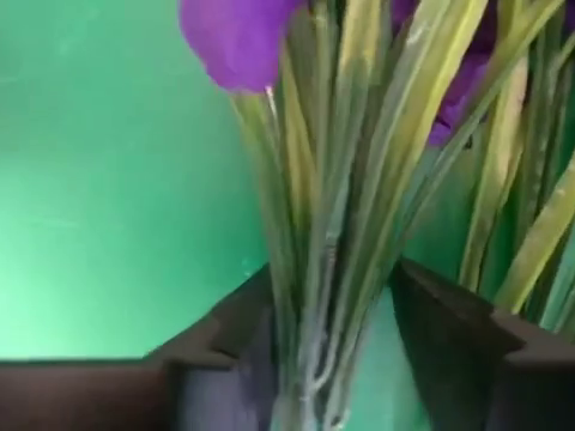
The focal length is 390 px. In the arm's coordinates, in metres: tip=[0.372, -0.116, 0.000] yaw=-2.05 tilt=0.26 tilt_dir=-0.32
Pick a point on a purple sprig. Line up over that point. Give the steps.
Purple sprig: pixel (346, 180)
Where the gripper would land: (333, 280)
Error right in the picture ~ 0.001 m
Error up in the picture ~ 0.028 m
Picture right, in the arm's axes = (cos(yaw), sin(yaw)) = (cos(-2.05), sin(-2.05)) = (-0.461, -0.887)
Picture up, in the arm's axes = (-sin(yaw), cos(yaw)) = (0.887, -0.461)
Move = error right * picture right + error up * picture up = 0.001 * (-0.461, -0.887) + 0.028 * (0.887, -0.461) = (0.024, -0.014) m
Target = tip + move = (0.372, -0.116) + (0.024, -0.014) = (0.396, -0.130) m
Distance to move = sqrt(0.024**2 + (-0.014)**2) = 0.028 m
Lined up before the move (within 0.02 m)? 0.028 >= 0.02, so no
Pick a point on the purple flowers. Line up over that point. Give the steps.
Purple flowers: pixel (394, 180)
Where the gripper would land: (333, 280)
Error right in the picture ~ 0.013 m
Error up in the picture ~ 0.028 m
Picture right, in the arm's axes = (cos(yaw), sin(yaw)) = (cos(-2.05), sin(-2.05)) = (-0.461, -0.887)
Picture up, in the arm's axes = (-sin(yaw), cos(yaw)) = (0.887, -0.461)
Move = error right * picture right + error up * picture up = 0.013 * (-0.461, -0.887) + 0.028 * (0.887, -0.461) = (0.019, -0.024) m
Target = tip + move = (0.372, -0.116) + (0.019, -0.024) = (0.391, -0.140) m
Distance to move = sqrt(0.019**2 + (-0.024)**2) = 0.031 m
Lined up before the move (within 0.02 m)? 0.031 >= 0.02, so no
